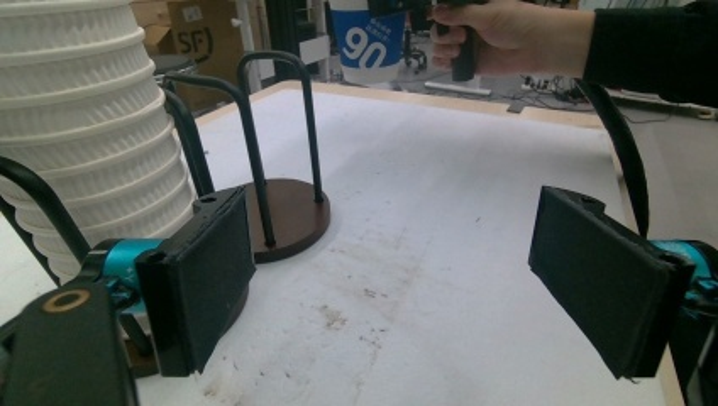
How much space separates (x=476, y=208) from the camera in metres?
0.325

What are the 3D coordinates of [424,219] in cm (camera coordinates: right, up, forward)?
(5.7, -1.5, 31.3)

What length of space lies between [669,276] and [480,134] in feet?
1.397

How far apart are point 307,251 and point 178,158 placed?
0.396 ft

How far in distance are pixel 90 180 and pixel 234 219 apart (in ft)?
0.337

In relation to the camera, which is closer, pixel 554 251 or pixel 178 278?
pixel 178 278

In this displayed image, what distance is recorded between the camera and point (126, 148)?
159mm

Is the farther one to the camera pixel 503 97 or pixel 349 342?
pixel 503 97

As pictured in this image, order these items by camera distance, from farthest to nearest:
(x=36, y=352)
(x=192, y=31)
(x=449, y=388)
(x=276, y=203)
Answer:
(x=192, y=31) > (x=276, y=203) > (x=449, y=388) > (x=36, y=352)

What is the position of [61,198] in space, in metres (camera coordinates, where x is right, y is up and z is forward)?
(-0.124, 0.001, 0.152)

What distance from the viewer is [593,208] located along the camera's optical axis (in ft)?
0.277

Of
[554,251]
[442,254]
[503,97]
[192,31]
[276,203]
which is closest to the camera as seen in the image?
[554,251]

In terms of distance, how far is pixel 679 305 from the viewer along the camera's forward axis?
6.4 centimetres

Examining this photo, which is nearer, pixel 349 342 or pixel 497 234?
pixel 349 342

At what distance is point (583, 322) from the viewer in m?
0.083

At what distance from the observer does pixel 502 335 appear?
0.700 ft

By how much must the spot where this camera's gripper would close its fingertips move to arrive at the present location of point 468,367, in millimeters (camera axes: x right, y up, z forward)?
(49, -83, 84)

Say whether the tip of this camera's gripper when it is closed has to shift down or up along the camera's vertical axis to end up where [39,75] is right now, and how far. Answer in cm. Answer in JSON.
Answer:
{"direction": "up", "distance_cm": 5.2}

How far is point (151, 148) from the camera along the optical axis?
0.170m

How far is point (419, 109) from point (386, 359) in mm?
421

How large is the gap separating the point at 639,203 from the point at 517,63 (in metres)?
0.175

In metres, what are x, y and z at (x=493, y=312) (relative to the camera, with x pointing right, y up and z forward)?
(0.085, -0.069, 0.228)

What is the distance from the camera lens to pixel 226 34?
7.234 feet

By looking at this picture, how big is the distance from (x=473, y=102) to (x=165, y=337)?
24.13 inches

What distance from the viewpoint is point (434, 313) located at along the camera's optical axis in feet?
0.746

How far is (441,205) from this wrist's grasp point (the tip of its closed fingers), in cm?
22.6

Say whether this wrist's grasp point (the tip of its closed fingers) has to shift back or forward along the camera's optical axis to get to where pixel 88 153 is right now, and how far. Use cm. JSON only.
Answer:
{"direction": "forward", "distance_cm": 3.7}
